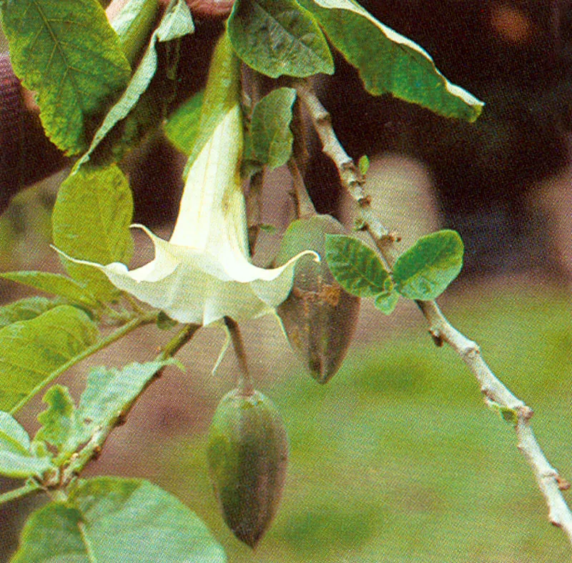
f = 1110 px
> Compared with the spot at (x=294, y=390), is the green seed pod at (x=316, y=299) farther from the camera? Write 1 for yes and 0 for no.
0
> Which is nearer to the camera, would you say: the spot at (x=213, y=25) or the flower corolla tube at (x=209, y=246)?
Going with the flower corolla tube at (x=209, y=246).
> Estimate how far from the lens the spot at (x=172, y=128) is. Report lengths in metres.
Estimated at 0.728 metres.
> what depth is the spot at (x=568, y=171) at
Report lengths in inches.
That's 28.9 inches.
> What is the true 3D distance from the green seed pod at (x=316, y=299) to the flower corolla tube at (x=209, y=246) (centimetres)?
6.1 centimetres or so.
